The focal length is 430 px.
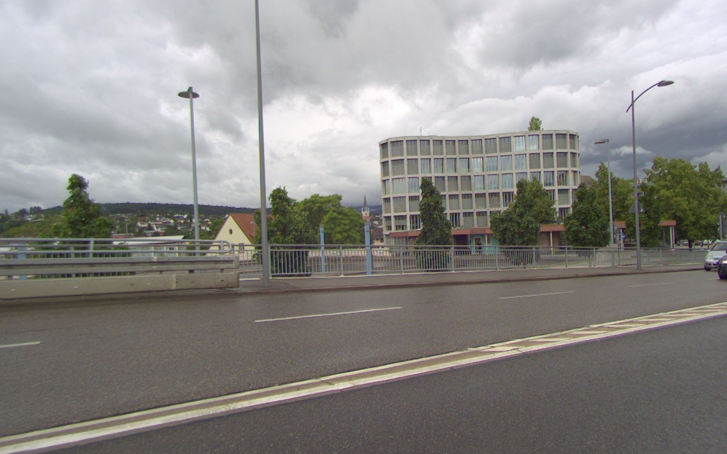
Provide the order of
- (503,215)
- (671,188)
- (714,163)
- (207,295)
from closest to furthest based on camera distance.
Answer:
(207,295)
(503,215)
(671,188)
(714,163)

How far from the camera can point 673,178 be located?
1963 inches

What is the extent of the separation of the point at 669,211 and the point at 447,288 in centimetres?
4959

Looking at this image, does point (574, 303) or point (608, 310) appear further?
point (574, 303)

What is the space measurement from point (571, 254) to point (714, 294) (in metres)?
11.0

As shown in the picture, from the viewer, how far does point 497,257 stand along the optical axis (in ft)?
59.6

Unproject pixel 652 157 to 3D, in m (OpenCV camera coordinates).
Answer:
(34.79, -7.98, 50.62)

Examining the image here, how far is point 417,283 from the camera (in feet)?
42.4

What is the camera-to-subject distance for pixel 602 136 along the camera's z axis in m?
25.9

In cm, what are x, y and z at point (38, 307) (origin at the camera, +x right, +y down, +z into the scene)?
(-614, 147, 811)

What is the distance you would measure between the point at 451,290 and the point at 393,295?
188 cm

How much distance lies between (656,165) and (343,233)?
127 feet

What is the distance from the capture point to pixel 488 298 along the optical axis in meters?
9.58

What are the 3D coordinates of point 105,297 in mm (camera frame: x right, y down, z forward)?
(-5361, 1396, 8899)

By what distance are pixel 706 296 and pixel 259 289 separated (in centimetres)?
1082

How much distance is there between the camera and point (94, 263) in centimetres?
897

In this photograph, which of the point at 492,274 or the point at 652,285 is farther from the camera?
the point at 492,274

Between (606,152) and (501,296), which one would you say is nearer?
(501,296)

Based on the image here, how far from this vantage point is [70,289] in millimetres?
8765

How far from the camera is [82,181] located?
11689 millimetres

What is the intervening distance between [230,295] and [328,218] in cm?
4661

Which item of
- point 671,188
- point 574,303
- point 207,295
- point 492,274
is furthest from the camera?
point 671,188

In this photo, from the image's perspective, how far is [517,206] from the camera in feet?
66.9
